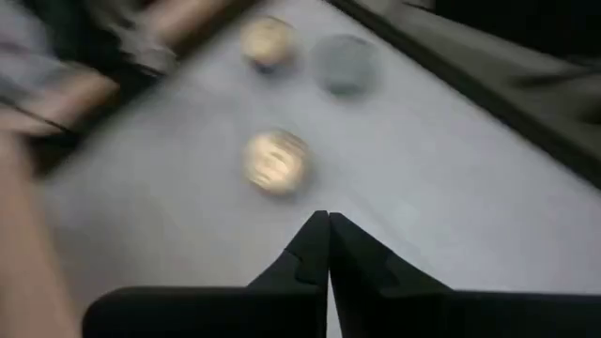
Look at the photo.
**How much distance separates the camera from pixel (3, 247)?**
31.1 centimeters

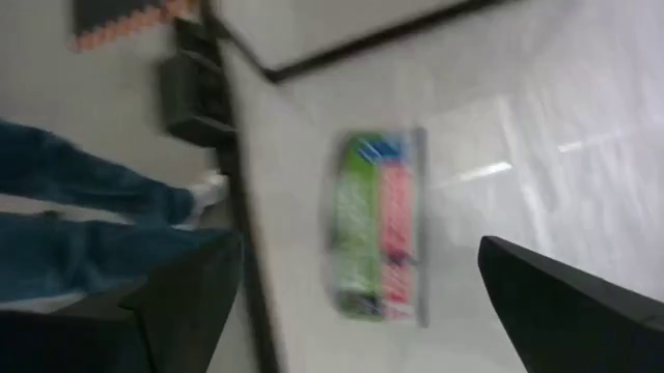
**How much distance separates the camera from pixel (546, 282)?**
7.8 centimeters

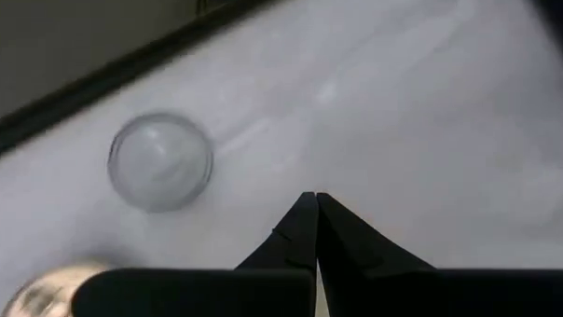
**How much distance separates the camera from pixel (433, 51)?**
40.5 centimeters

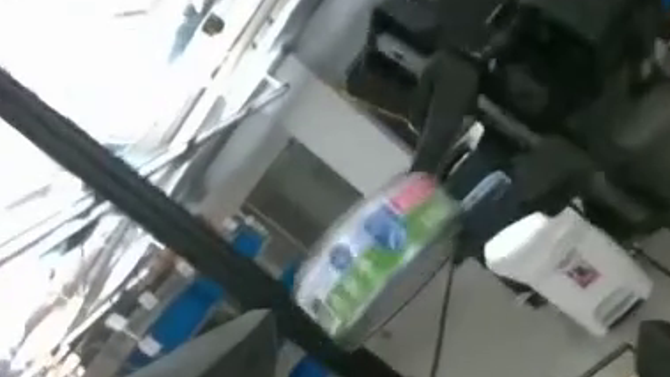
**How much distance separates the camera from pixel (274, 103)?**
524.0 centimeters

